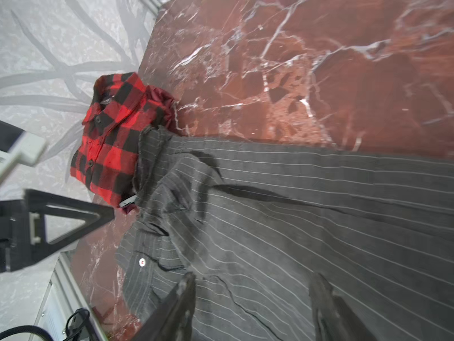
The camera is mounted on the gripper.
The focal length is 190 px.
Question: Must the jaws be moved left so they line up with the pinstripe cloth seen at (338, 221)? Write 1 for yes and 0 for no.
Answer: 0

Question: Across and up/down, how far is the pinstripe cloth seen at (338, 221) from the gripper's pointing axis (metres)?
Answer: You'd move 0.077 m right and 0.021 m down.

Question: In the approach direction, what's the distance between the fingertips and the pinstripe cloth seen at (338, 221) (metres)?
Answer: Around 0.065 m forward.

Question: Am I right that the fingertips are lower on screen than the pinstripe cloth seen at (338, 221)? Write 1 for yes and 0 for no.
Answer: 1.

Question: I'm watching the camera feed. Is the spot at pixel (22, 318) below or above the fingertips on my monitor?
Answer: In the camera image, the spot at pixel (22, 318) is below the fingertips.

